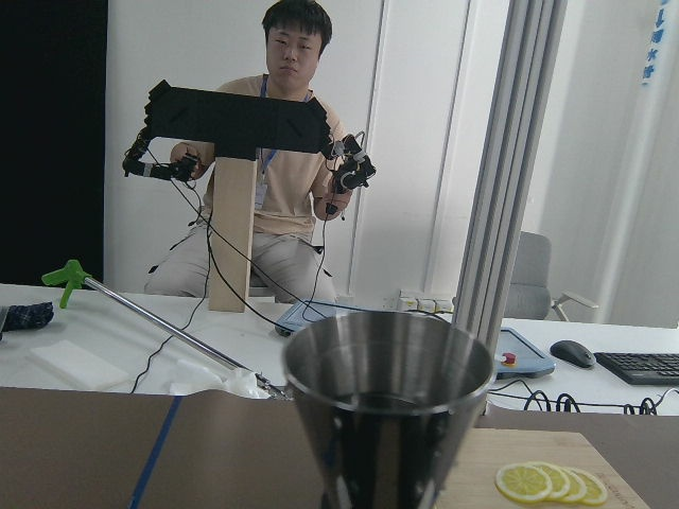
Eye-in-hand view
Prompt: So which is further, the spot at 369,80 or the spot at 315,102? Reply in plain English.
Response: Between the spot at 369,80 and the spot at 315,102, the more distant from the lens is the spot at 369,80.

Prompt: Give me the range from the camera to the spot at 574,327. Reply in plain English.
Response: Measured from the camera, the spot at 574,327 is 1.45 m away.

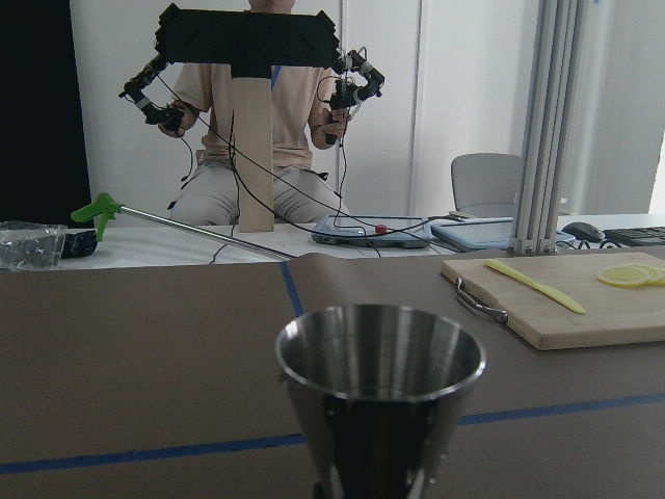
Prompt: So which is further, the spot at 430,79 or the spot at 145,293? Reply in plain English.
Response: Between the spot at 430,79 and the spot at 145,293, the more distant from the lens is the spot at 430,79.

Prompt: Give me the range from the camera to the spot at 505,457. Reply in plain English.
Response: Measured from the camera, the spot at 505,457 is 0.31 m away.

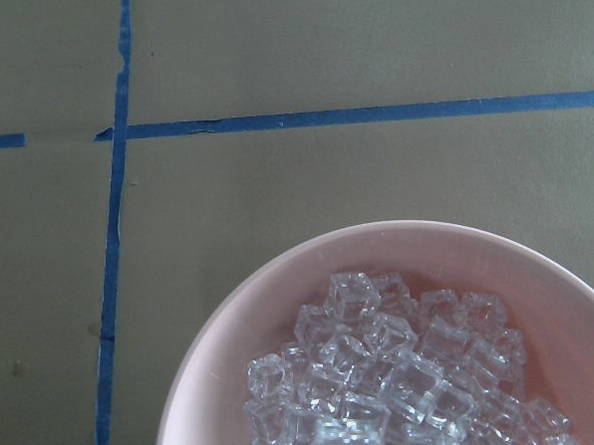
Prompt: Give me the range from the camera to the spot at 160,92. Reply in plain English.
Response: Measured from the camera, the spot at 160,92 is 0.33 m away.

